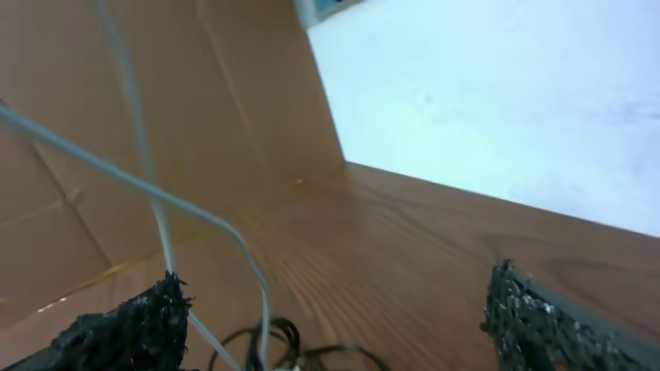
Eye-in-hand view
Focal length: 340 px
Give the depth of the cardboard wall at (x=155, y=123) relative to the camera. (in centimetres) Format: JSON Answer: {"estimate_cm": 68.1}
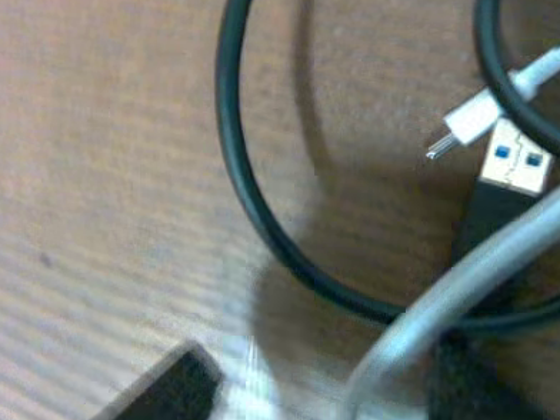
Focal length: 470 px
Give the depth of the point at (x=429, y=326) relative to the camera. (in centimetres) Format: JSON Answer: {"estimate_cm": 9.9}
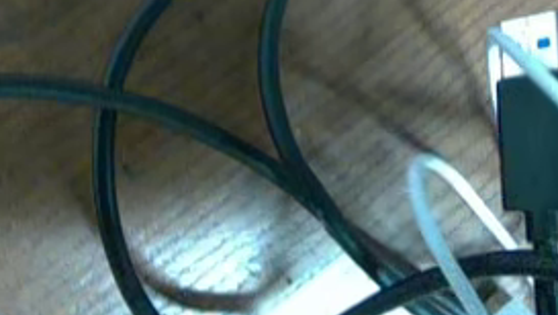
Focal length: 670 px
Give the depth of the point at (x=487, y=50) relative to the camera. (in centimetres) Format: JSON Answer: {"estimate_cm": 16.8}
